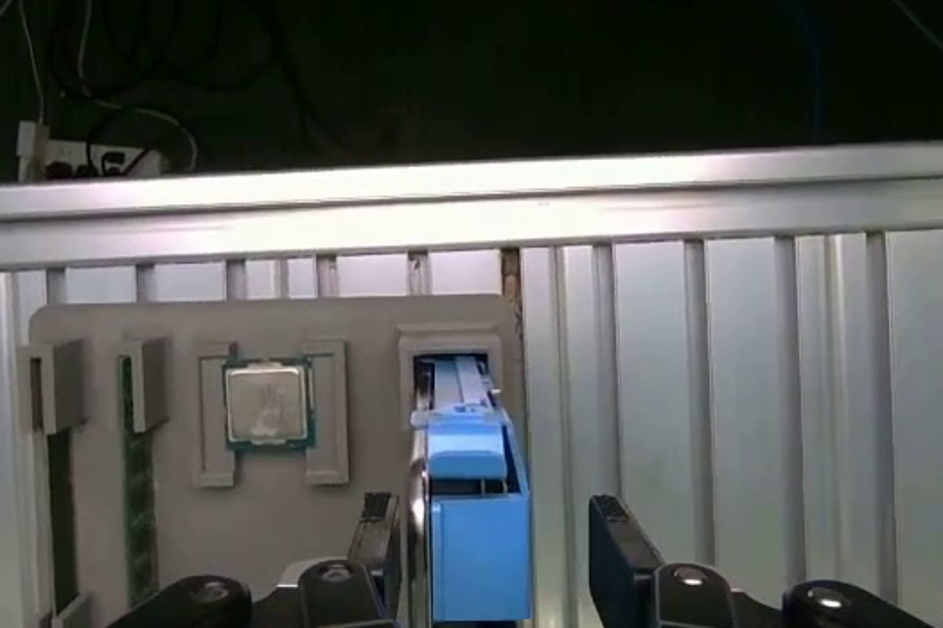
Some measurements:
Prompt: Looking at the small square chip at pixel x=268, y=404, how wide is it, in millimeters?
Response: 34 millimeters

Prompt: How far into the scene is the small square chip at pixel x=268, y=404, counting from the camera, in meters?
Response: 0.289 meters

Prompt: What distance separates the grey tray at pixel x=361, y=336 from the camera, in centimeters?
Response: 30.0 centimeters

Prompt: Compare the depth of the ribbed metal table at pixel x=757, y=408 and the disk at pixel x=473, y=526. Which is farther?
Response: the ribbed metal table

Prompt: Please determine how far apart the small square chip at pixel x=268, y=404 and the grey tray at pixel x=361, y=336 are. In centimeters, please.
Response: 4.7 centimeters

